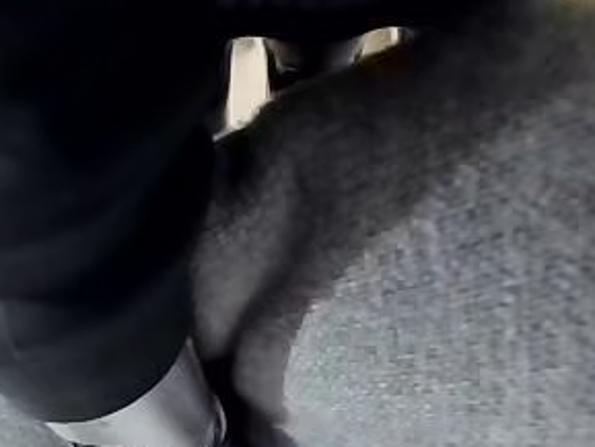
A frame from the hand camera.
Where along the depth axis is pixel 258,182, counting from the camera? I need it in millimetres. 79 millimetres
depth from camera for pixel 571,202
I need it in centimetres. 7.3 centimetres
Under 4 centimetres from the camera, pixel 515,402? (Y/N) N
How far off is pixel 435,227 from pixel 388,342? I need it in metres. 0.014 metres
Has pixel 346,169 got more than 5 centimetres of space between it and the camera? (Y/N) Y
